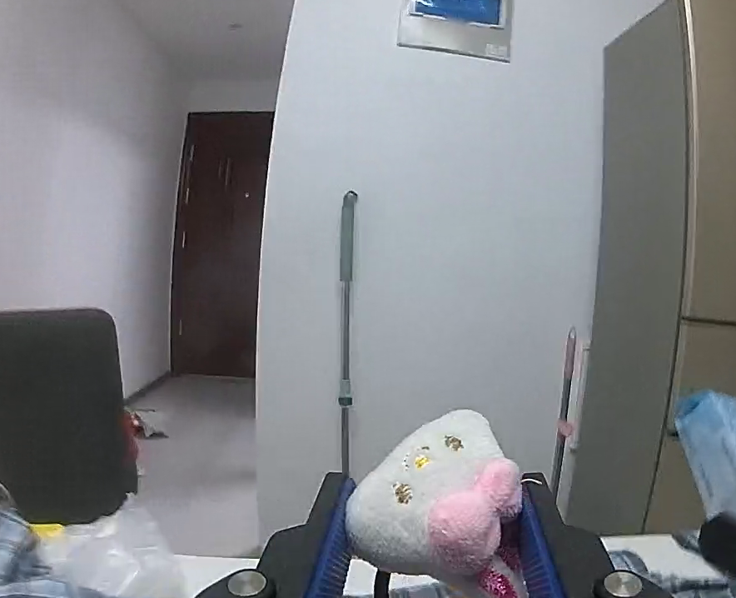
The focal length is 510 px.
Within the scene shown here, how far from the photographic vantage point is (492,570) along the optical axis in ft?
0.316

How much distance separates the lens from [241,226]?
393.6 centimetres

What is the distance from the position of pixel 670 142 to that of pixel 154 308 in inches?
139.10

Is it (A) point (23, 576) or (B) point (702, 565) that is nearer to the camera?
(A) point (23, 576)

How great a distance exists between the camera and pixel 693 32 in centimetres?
85.6

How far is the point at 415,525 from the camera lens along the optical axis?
9.4cm

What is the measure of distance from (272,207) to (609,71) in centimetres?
105.6

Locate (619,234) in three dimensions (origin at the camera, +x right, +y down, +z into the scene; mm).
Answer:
(662, -185, 1241)

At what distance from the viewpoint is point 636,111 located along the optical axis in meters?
1.135

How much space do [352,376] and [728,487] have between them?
127.6 cm

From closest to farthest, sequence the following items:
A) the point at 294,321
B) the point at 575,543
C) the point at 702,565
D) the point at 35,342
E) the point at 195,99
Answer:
1. the point at 575,543
2. the point at 702,565
3. the point at 35,342
4. the point at 294,321
5. the point at 195,99

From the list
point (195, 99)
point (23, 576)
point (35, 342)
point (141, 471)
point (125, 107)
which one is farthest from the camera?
point (195, 99)

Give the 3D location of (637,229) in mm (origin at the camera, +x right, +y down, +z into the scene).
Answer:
(660, -187, 1139)

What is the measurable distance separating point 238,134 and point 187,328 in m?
1.601

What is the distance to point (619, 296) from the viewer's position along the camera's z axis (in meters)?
1.220

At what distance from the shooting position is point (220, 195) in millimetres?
3928

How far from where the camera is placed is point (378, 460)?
139.8 centimetres

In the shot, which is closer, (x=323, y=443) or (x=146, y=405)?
(x=323, y=443)

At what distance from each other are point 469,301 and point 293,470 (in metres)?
0.692

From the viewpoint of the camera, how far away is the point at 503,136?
1.362 meters

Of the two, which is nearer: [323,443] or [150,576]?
[150,576]

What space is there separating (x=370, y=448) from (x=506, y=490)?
4.448 ft

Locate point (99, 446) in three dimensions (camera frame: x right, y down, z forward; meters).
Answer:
(-0.564, 0.284, 0.923)
